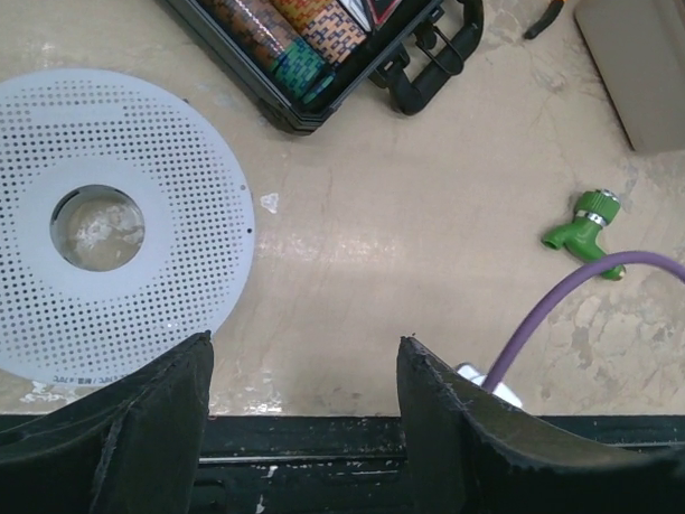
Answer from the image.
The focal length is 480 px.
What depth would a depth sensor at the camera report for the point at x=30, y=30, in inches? 13.4 inches.
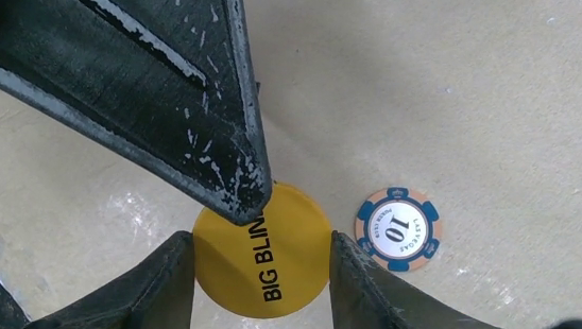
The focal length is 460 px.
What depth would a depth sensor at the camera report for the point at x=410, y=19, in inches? 9.1 inches.
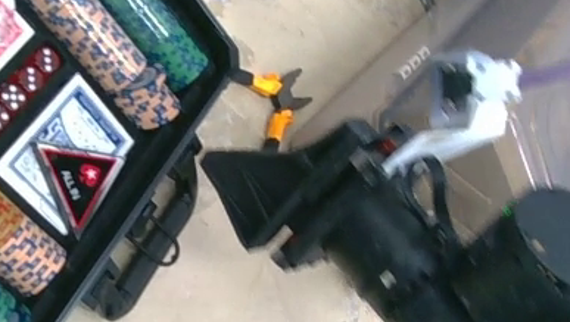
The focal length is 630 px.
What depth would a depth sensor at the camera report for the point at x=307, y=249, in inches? 14.5 inches.
